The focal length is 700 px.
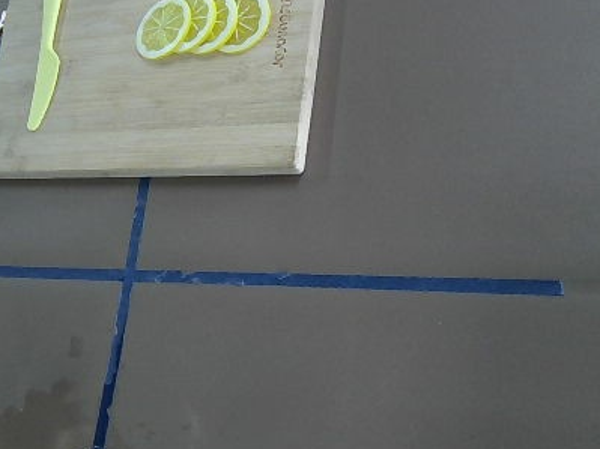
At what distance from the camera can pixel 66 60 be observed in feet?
2.064

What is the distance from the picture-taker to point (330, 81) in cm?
54.4

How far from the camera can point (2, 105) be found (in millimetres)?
642

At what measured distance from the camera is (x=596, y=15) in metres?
0.483

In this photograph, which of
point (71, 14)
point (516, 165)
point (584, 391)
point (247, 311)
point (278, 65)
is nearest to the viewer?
point (584, 391)

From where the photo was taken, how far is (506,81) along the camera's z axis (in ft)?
1.615

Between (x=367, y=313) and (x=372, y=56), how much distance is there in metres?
0.201

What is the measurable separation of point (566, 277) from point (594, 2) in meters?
0.200

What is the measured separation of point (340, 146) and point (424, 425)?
0.685 feet

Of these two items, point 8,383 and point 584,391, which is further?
point 8,383

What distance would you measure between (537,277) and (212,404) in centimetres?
24.1

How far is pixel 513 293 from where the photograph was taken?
0.449 m

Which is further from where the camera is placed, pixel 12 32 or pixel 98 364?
pixel 12 32

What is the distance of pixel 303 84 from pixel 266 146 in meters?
0.056

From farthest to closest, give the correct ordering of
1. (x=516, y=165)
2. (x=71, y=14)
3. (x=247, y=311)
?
(x=71, y=14), (x=247, y=311), (x=516, y=165)

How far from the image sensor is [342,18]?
558mm

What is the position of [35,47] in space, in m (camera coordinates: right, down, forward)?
(-0.249, -0.167, 0.649)

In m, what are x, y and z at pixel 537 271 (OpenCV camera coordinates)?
(0.153, 0.030, 0.448)

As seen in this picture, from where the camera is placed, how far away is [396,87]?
1.713 ft

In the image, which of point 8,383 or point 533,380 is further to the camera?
point 8,383

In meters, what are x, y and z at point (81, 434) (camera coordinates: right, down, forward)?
(-0.165, 0.159, 0.531)

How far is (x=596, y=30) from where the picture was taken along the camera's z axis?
0.480 m

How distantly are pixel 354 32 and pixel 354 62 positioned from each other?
27 mm
